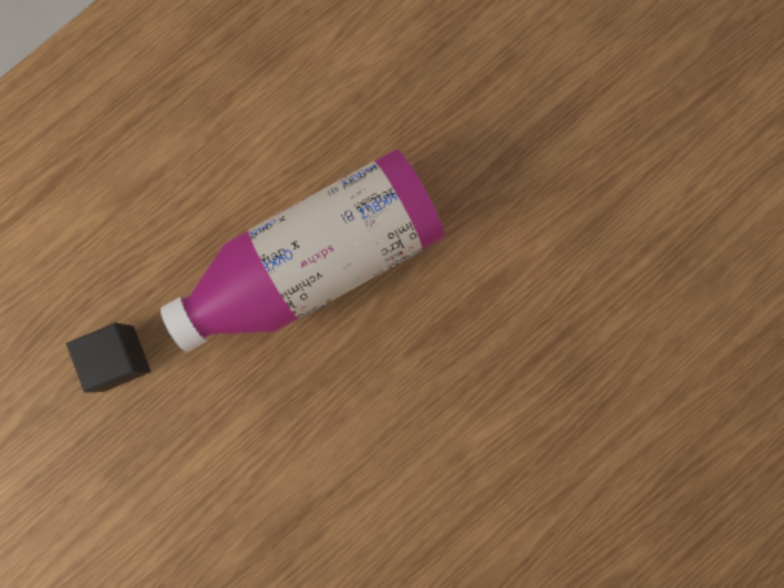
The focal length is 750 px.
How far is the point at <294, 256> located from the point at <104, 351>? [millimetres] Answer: 128
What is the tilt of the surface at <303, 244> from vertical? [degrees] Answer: 89
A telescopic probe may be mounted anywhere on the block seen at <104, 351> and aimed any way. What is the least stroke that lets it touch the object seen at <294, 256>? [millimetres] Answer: 29
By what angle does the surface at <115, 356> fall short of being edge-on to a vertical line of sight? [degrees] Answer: 89
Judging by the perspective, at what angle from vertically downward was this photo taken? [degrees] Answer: 6
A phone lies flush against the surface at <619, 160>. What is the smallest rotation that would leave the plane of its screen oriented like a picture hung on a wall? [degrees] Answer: 90
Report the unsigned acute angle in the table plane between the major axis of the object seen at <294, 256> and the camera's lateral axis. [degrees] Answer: 29
